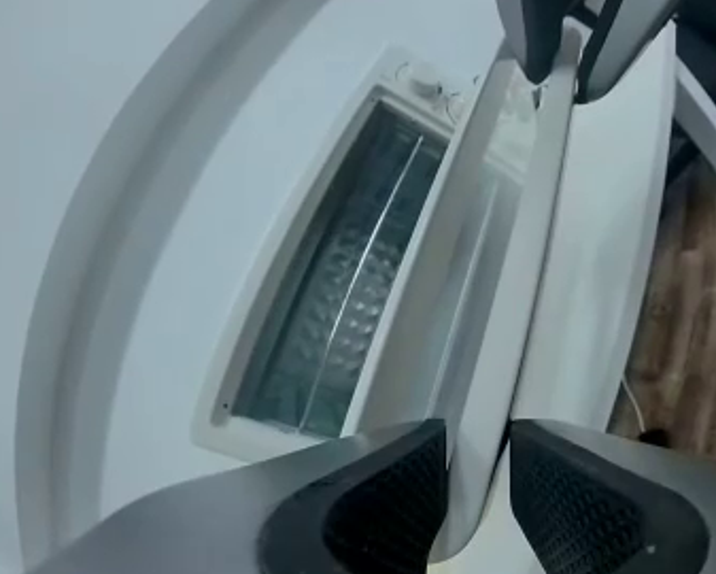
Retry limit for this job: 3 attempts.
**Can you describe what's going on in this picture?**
A white appliance that looks like a small toaster oven sits on a pale, round-edged surface with its door open. Dark, textured gripper fingers are on both sides of the door's edge. A bit of brown wood-look floor shows at the right.

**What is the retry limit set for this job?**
3 attempts

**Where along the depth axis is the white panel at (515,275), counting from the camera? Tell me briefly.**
Measured from the camera, the white panel at (515,275) is 116 millimeters away.

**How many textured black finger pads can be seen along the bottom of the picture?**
Two

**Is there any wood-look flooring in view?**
Yes, at the right side.

